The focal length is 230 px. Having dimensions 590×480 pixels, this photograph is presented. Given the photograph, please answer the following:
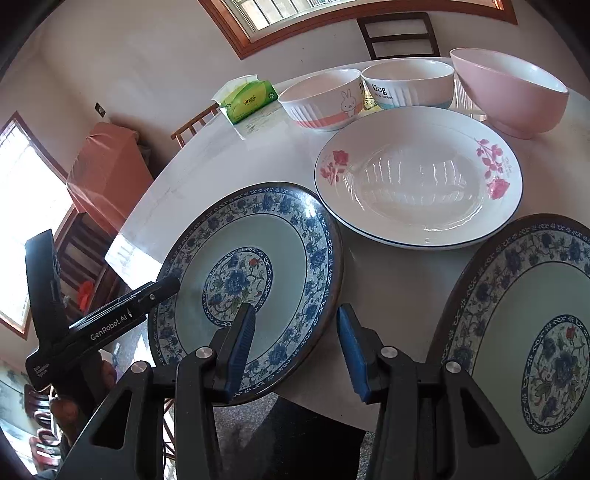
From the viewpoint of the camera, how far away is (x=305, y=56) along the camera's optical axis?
0.852 meters

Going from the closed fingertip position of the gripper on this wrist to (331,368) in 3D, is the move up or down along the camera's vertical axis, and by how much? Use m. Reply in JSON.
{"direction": "down", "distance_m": 0.032}

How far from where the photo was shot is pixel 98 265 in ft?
6.166

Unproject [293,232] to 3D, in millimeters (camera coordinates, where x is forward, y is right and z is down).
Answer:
(175, 0, -14)

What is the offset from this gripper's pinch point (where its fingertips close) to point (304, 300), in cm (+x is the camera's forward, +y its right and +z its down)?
(1.1, 0.5, -0.6)

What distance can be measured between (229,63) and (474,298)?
1518mm

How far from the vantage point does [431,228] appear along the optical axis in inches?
5.24

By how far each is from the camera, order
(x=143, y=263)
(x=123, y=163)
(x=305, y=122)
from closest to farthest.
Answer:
(x=305, y=122)
(x=143, y=263)
(x=123, y=163)

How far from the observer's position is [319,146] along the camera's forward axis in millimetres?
249

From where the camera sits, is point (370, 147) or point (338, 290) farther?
point (370, 147)

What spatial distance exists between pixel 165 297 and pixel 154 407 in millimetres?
153

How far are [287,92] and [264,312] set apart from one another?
282 millimetres

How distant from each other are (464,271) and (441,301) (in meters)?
0.029

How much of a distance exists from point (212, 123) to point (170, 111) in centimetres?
129.1

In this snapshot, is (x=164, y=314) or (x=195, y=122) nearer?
(x=164, y=314)

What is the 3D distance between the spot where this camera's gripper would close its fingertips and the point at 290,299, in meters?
0.020

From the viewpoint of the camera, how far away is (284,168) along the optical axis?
0.252m

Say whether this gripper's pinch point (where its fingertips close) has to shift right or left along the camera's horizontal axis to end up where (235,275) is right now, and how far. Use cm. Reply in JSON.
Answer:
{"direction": "left", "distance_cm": 5.0}

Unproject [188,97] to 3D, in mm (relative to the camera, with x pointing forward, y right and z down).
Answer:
(1253, -774, -1119)

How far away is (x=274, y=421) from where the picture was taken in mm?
233

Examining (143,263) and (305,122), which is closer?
(305,122)

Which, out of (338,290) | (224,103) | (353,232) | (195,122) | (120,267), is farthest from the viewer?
(195,122)

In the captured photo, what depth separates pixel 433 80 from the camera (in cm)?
13.6

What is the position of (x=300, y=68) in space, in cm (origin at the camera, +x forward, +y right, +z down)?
(92.4, 3.4, -96.6)

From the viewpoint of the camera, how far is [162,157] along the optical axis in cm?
193.3

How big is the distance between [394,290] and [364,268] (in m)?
0.025

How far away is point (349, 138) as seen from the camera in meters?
0.188
